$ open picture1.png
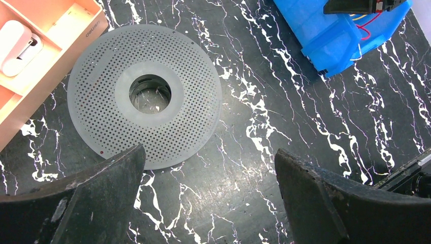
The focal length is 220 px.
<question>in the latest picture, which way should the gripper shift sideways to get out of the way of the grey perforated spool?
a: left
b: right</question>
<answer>b</answer>
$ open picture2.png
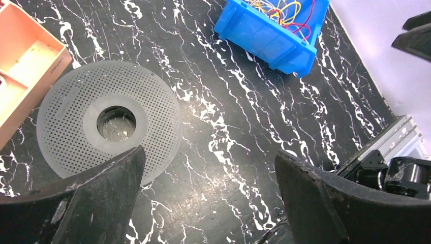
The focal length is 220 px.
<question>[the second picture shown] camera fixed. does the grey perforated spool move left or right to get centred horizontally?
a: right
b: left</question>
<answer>a</answer>
